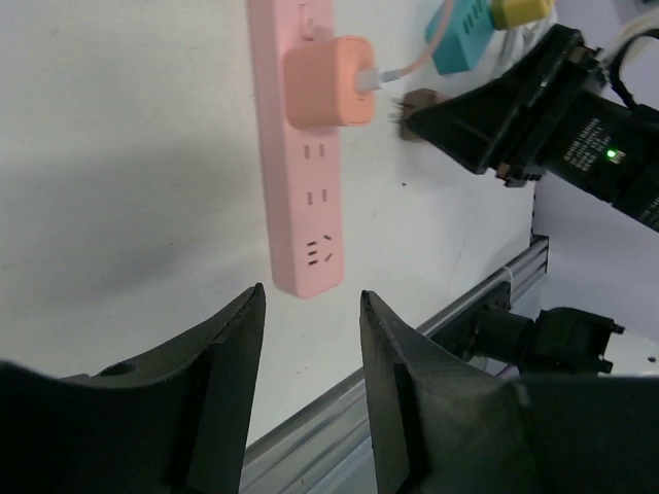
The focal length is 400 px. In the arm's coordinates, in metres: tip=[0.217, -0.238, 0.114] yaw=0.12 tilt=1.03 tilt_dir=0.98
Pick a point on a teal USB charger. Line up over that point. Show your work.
Teal USB charger: at (460, 27)
Going straight down, the gripper lands at: (175, 257)
Error right in the picture ≈ 0.238 m
Error up in the picture ≈ 0.171 m
Picture right, in the arm's axes = (cos(yaw), sin(yaw)) = (cos(0.12), sin(0.12)) = (0.993, 0.120)
Picture up, in the arm's axes = (-sin(yaw), cos(yaw)) = (-0.120, 0.993)
Move = error right × picture right + error up × picture up = 0.238 × (0.993, 0.120) + 0.171 × (-0.120, 0.993) = (0.216, 0.198) m
Target = tip + move = (0.217, -0.238) + (0.216, 0.198) = (0.433, -0.040) m
Distance to move = √(0.216² + 0.198²) = 0.293 m
Lined up before the move (within 0.02 m)? 0.293 ≥ 0.02, so no
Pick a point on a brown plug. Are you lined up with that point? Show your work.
Brown plug: at (417, 102)
Going straight down, the gripper lands at: (175, 257)
Error right in the picture ≈ 0.207 m
Error up in the picture ≈ 0.108 m
Picture right, in the arm's axes = (cos(yaw), sin(yaw)) = (cos(0.12), sin(0.12)) = (0.993, 0.120)
Picture up, in the arm's axes = (-sin(yaw), cos(yaw)) = (-0.120, 0.993)
Move = error right × picture right + error up × picture up = 0.207 × (0.993, 0.120) + 0.108 × (-0.120, 0.993) = (0.193, 0.132) m
Target = tip + move = (0.217, -0.238) + (0.193, 0.132) = (0.410, -0.106) m
Distance to move = √(0.193² + 0.132²) = 0.234 m
Lined up (within 0.02 m)? 0.234 ≥ 0.02, so no
